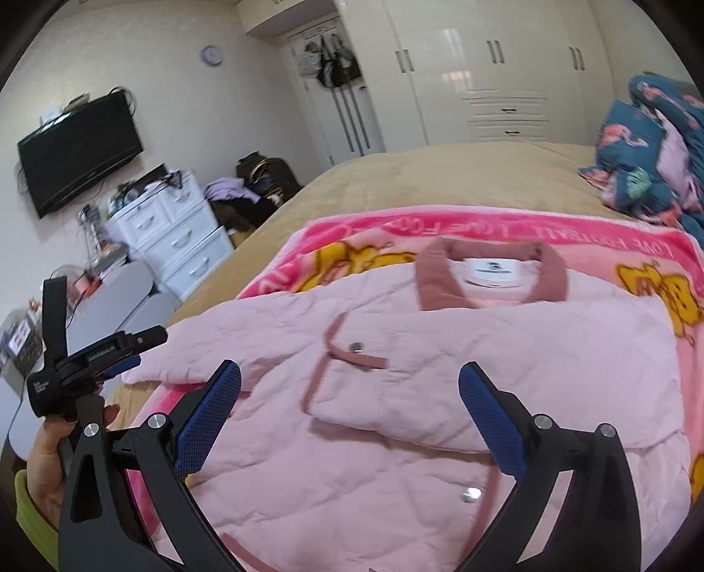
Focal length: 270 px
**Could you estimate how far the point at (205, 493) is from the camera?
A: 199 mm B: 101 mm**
A

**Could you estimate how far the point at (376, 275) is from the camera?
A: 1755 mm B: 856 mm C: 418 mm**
C

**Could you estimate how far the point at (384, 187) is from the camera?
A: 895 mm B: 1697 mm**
A

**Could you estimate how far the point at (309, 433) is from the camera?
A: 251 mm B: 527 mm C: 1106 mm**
A

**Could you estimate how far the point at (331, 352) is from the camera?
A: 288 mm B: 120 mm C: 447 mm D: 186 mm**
A

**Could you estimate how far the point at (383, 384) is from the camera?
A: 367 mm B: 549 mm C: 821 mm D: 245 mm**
D

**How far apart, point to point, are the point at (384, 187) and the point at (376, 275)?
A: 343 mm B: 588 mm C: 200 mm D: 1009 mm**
B

